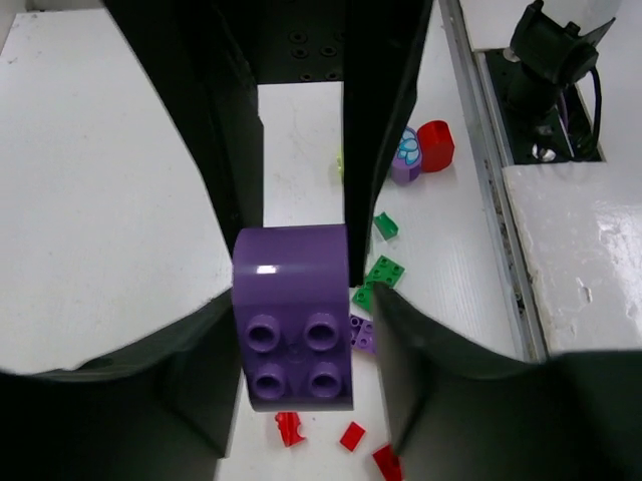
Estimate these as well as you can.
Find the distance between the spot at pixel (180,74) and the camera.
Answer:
About 9.7 centimetres
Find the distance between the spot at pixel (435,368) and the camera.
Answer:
About 6.7 centimetres
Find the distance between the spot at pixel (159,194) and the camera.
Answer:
About 50.0 centimetres
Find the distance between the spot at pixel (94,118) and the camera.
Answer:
About 55.3 centimetres
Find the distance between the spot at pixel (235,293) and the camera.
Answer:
About 10.7 centimetres
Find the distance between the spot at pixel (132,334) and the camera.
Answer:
About 43.1 centimetres
